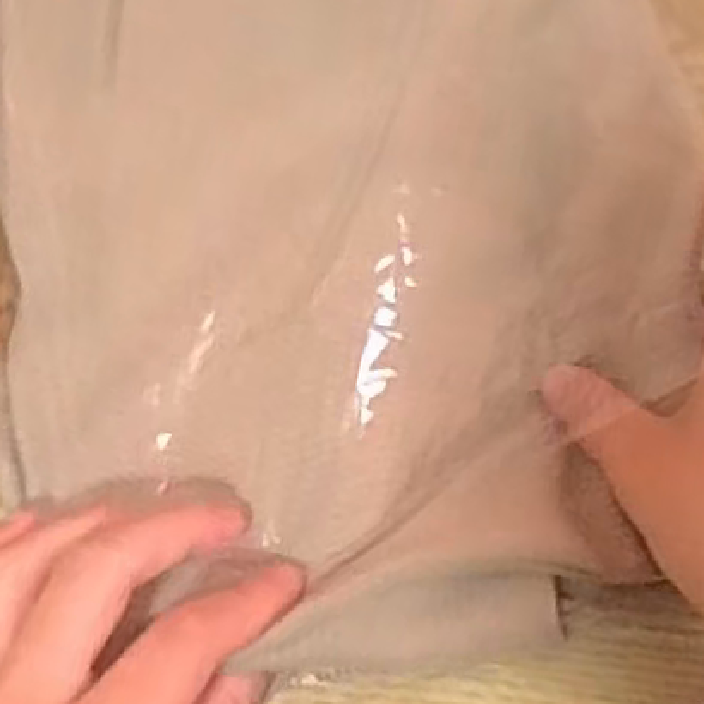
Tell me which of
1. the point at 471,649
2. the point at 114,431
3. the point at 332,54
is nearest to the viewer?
the point at 471,649

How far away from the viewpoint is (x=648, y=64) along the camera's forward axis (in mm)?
385

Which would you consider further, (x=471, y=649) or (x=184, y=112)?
(x=184, y=112)

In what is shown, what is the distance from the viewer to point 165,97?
1.292ft

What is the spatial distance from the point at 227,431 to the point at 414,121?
11.7 cm

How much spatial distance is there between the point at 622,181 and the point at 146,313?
5.89 inches

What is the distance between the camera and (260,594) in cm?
32.3

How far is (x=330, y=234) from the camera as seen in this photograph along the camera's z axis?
37.3 centimetres

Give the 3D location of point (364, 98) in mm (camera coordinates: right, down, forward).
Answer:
(4, -82, 392)

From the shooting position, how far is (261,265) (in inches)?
14.60

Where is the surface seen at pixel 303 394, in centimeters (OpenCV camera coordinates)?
(-1.5, 1.3, 35.6)

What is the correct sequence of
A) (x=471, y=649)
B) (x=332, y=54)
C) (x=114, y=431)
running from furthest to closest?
(x=332, y=54)
(x=114, y=431)
(x=471, y=649)

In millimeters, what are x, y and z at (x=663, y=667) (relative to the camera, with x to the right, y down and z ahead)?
(89, 90, 340)

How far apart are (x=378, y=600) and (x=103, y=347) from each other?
4.53 inches

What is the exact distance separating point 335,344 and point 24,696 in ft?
0.442

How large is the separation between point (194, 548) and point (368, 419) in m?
0.063

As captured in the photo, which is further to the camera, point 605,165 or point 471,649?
point 605,165

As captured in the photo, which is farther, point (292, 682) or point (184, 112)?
point (184, 112)

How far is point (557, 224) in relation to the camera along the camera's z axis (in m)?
0.365

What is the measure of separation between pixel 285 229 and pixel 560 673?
0.157 m

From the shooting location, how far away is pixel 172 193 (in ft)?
1.250

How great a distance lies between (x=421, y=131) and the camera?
385 millimetres

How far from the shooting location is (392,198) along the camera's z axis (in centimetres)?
37.7
